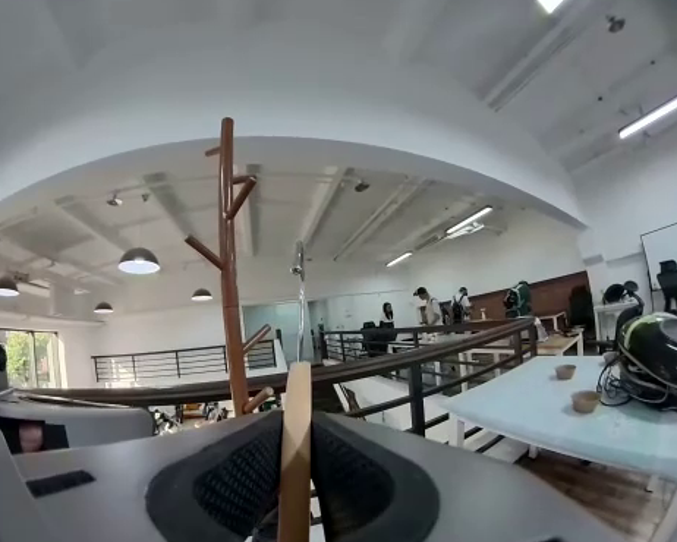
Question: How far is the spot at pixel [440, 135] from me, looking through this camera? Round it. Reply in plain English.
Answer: Around 1.7 m.

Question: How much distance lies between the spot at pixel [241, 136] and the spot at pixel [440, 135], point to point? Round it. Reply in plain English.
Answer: 1.6 m

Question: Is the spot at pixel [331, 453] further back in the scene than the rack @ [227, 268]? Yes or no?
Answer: no

